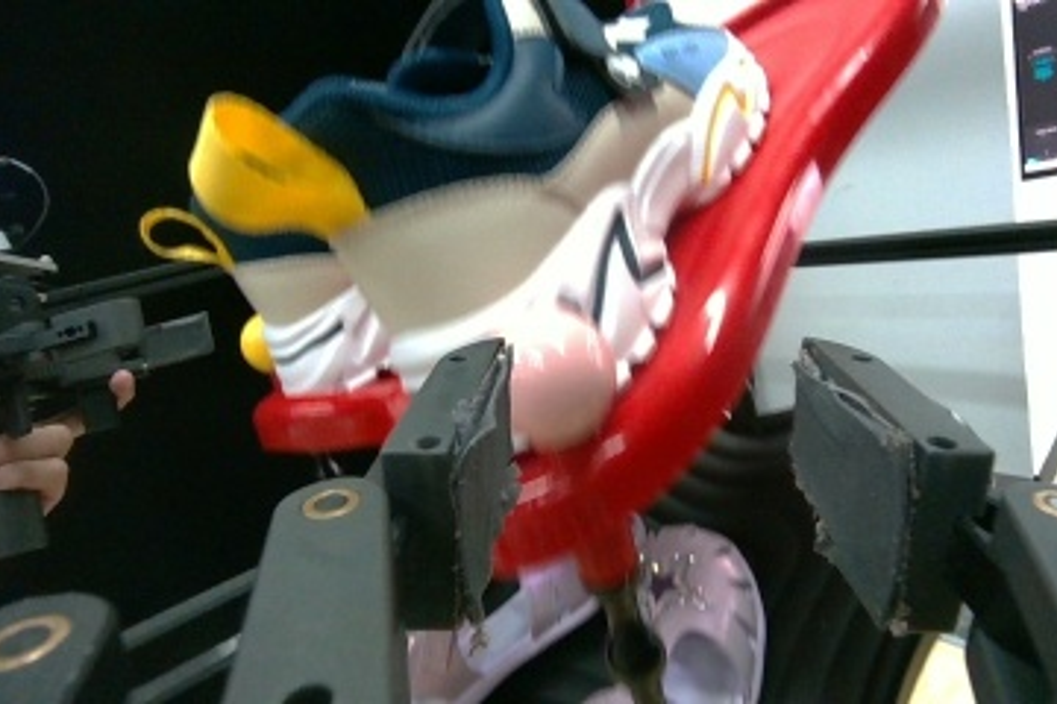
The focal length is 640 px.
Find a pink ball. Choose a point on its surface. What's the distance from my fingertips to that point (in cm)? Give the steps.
Where the fingertips would meet: at (648, 388), depth ~ 11.2 cm
Pink ball: at (562, 385), depth ~ 14.1 cm
Forward = object depth - fingertip depth = 14.1 - 11.2 = 2.9 cm
Right of the fingertips ~ -1.7 cm
Down from the fingertips ~ 0.1 cm
Straight-line distance = sqrt(forward**2 + right**2 + down**2) = sqrt(2.9**2 + (-1.7)**2 + 0.1**2) = 3.4 cm
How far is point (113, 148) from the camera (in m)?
0.992
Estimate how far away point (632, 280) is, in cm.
16.7
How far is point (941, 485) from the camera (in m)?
0.069
